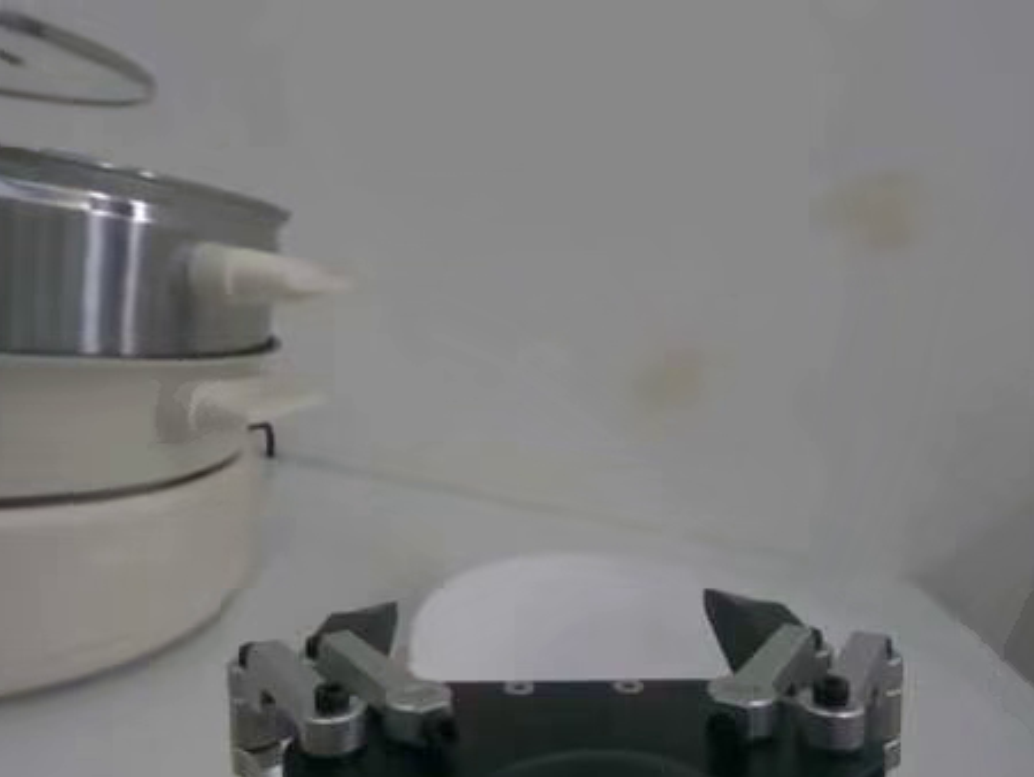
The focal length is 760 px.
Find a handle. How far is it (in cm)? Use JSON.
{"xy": [235, 274], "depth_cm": 32.1}
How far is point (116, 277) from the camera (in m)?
0.299
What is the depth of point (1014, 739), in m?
0.377
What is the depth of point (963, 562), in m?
0.699
